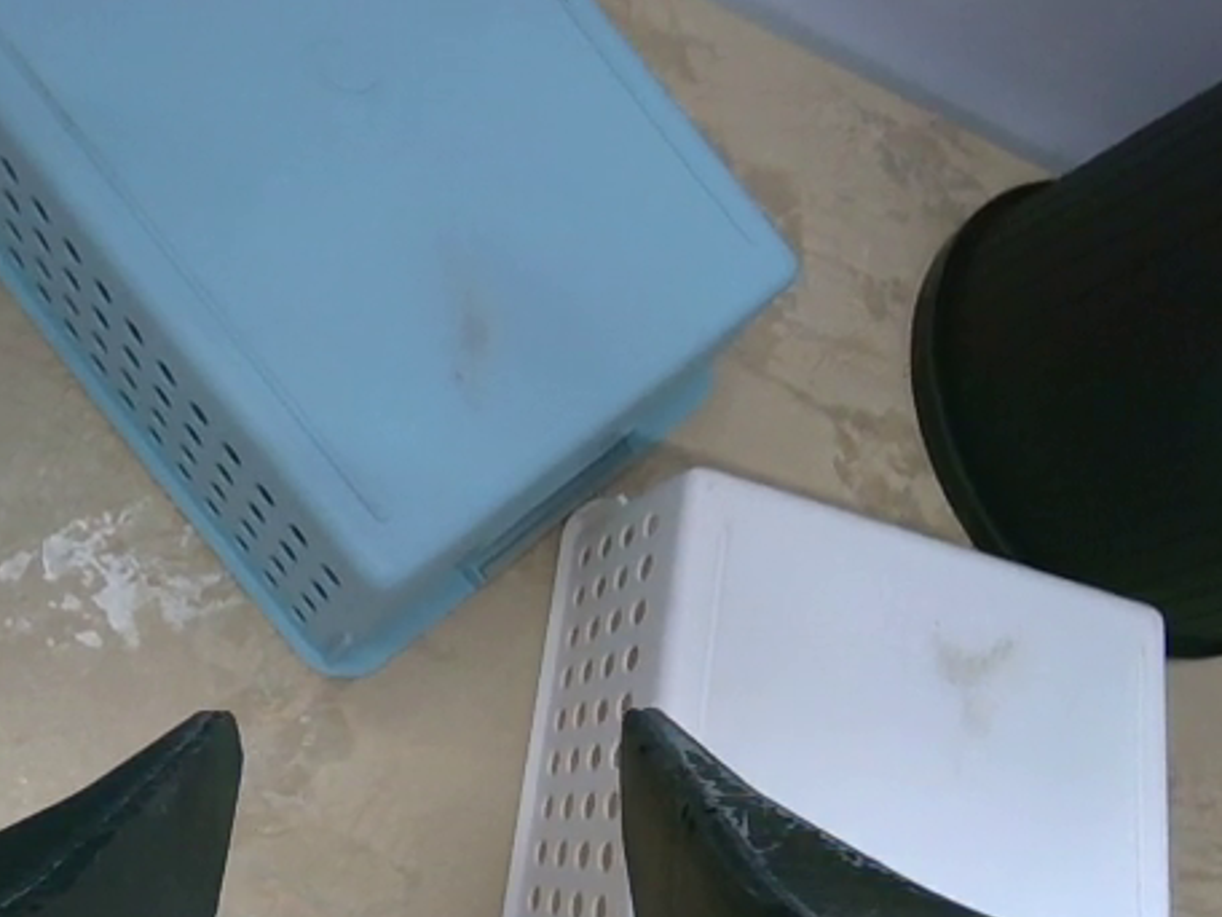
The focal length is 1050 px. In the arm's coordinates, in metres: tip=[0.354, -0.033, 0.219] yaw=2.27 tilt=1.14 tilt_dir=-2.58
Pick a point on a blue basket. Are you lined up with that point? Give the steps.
Blue basket: at (349, 207)
Spot straight below the gripper: (266, 811)
Gap right in the picture ≈ 0.004 m
Gap up in the picture ≈ 0.163 m
Picture right, in the arm's axes = (cos(yaw), sin(yaw)) = (cos(2.27), sin(2.27)) = (-0.644, 0.765)
Picture up, in the arm's axes = (-sin(yaw), cos(yaw)) = (-0.765, -0.644)
Move = gap right × picture right + gap up × picture up = 0.004 × (-0.644, 0.765) + 0.163 × (-0.765, -0.644) = (-0.127, -0.102) m
Goal = tip + move = (0.354, -0.033) + (-0.127, -0.102) = (0.227, -0.135) m
Length of the move = √((-0.127)² + (-0.102)²) = 0.163 m
Lined up (within 0.02 m)? 0.163 ≥ 0.02, so no
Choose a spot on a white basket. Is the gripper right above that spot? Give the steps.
White basket: at (944, 703)
Spot straight below the gripper: (266, 811)
Gap right in the picture ≈ 0.197 m
Gap up in the picture ≈ 0.032 m
Picture right, in the arm's axes = (cos(yaw), sin(yaw)) = (cos(2.27), sin(2.27)) = (-0.644, 0.765)
Picture up, in the arm's axes = (-sin(yaw), cos(yaw)) = (-0.765, -0.644)
Move = gap right × picture right + gap up × picture up = 0.197 × (-0.644, 0.765) + 0.032 × (-0.765, -0.644) = (-0.151, 0.130) m
Goal = tip + move = (0.354, -0.033) + (-0.151, 0.130) = (0.203, 0.097) m
Length of the move = √((-0.151)² + 0.130²) = 0.199 m
Lined up (within 0.02 m)? 0.199 ≥ 0.02, so no
